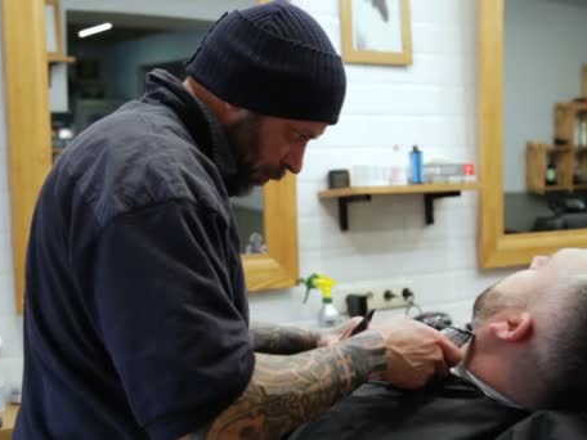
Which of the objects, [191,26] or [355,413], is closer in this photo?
[355,413]

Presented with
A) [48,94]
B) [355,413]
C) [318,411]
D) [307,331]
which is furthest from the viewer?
[48,94]

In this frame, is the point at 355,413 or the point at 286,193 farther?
the point at 286,193

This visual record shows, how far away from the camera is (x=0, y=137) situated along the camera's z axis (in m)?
2.16

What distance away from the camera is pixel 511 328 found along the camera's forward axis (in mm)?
1501

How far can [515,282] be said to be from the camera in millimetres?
1547

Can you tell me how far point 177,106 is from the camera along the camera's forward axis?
126cm

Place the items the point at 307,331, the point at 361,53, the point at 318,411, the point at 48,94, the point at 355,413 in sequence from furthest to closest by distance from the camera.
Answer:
the point at 361,53
the point at 48,94
the point at 307,331
the point at 355,413
the point at 318,411

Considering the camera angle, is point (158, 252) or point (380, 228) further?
point (380, 228)

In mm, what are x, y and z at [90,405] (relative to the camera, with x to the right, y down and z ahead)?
(-320, 294, 1175)

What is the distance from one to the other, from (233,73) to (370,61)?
147cm

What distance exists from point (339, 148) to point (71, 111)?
937 millimetres

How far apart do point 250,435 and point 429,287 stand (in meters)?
1.86

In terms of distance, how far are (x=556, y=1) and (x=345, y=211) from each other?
1431 mm

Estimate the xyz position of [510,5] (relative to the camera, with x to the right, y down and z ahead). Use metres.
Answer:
(0.88, -0.87, 3.08)

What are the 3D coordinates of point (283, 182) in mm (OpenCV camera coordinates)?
(-33, -129, 2537)

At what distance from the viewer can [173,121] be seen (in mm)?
1206

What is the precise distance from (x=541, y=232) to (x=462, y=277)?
0.44 meters

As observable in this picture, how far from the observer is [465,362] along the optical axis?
5.24 ft

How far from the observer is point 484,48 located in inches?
114

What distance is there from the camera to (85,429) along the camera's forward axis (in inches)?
46.7

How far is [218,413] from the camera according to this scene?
3.45 ft

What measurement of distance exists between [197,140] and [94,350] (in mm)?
389
